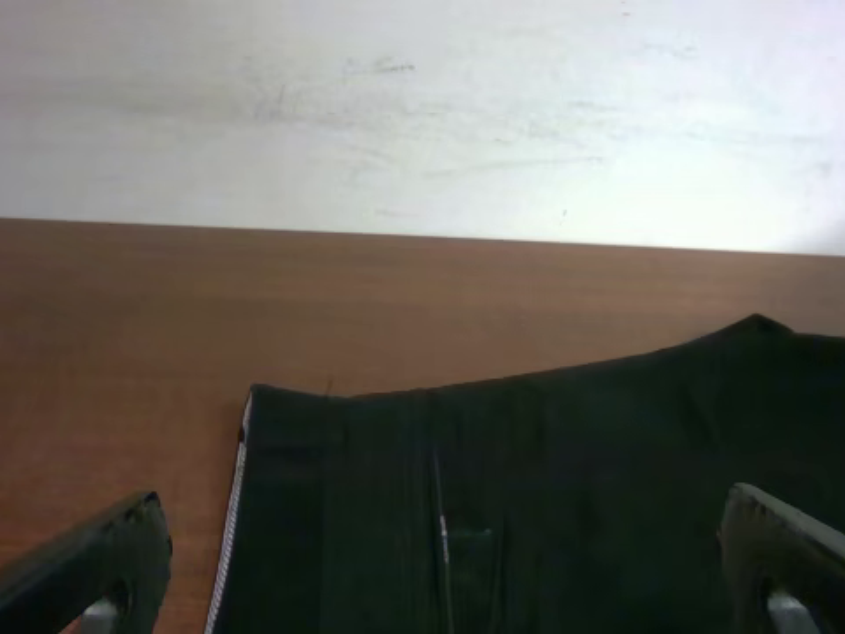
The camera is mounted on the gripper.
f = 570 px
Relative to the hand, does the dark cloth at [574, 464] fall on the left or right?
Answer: right
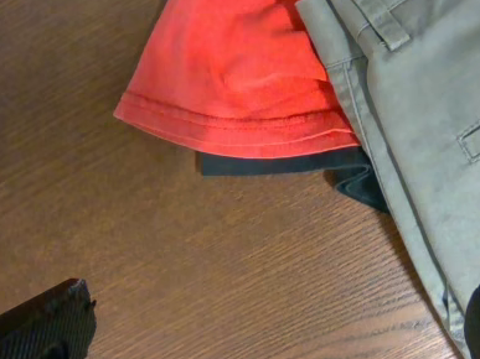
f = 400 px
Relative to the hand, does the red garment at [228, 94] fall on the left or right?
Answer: left
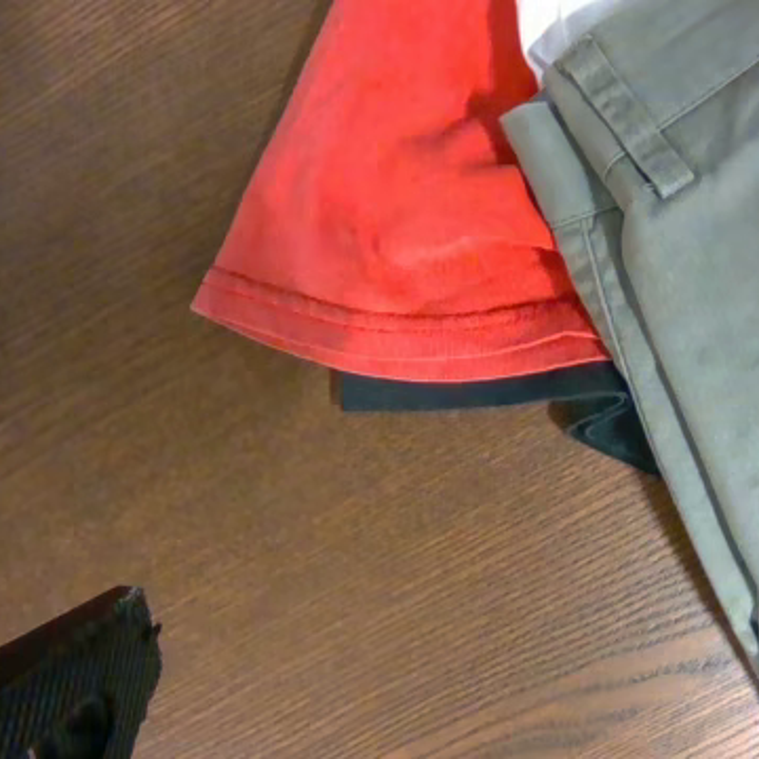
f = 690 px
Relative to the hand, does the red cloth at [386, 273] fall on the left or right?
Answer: left
